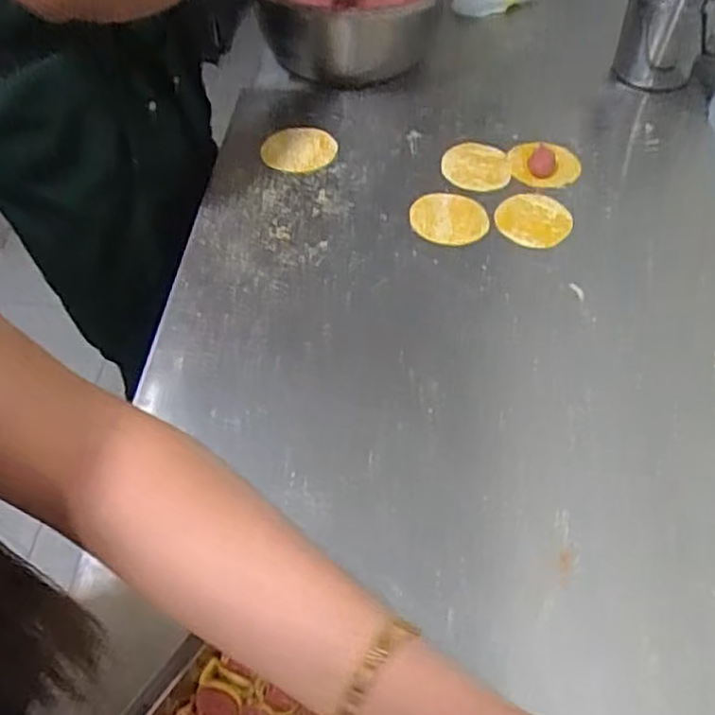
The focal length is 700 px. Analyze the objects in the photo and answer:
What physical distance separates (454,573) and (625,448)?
183 mm

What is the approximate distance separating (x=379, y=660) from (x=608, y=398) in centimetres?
40.7

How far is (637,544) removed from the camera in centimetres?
54.5

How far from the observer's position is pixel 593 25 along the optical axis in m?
0.971

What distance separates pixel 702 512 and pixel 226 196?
1.895 feet

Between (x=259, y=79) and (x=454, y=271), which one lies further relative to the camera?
(x=259, y=79)

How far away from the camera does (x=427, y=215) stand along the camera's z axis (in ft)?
2.551

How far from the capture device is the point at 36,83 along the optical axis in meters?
0.746

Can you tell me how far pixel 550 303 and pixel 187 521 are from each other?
1.585ft

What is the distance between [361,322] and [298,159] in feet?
0.862

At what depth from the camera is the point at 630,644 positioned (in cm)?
51.5

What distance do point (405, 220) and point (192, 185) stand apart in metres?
0.297

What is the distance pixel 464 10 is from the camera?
1.063 meters

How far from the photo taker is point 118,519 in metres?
0.314

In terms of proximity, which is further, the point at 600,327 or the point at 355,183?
the point at 355,183

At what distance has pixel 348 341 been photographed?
0.669 m

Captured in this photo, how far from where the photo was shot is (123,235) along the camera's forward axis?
85.9cm

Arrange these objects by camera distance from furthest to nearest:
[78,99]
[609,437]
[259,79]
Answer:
[259,79]
[78,99]
[609,437]

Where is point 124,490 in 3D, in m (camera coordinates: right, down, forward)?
(-0.104, 0.059, 0.313)

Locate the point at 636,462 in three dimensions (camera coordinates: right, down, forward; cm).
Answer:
(23.1, 8.7, 58.1)

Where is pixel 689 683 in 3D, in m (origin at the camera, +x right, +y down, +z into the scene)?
(0.236, 0.231, 0.498)

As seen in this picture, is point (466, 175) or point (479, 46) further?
point (479, 46)

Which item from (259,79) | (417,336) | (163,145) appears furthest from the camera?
(259,79)
